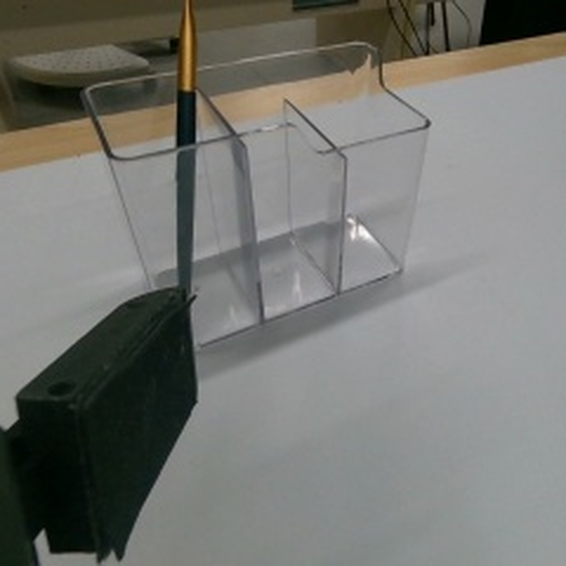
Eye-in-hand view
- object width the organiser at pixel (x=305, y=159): 0.127 m
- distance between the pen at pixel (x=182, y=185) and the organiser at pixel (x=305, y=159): 0.046 m
